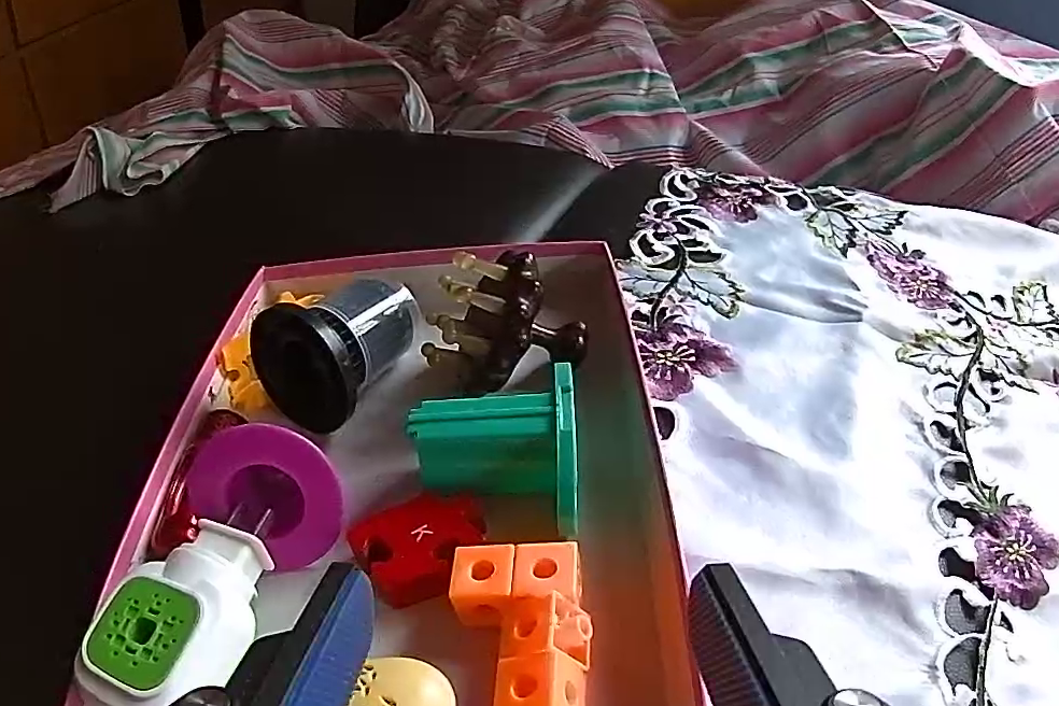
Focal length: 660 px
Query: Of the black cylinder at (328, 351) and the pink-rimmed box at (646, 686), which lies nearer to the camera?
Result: the pink-rimmed box
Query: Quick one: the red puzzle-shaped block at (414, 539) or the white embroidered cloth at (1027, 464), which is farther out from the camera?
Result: the white embroidered cloth
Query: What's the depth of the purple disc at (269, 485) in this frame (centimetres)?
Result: 21.6 centimetres
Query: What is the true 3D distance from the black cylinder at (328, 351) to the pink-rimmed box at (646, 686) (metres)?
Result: 0.166 metres
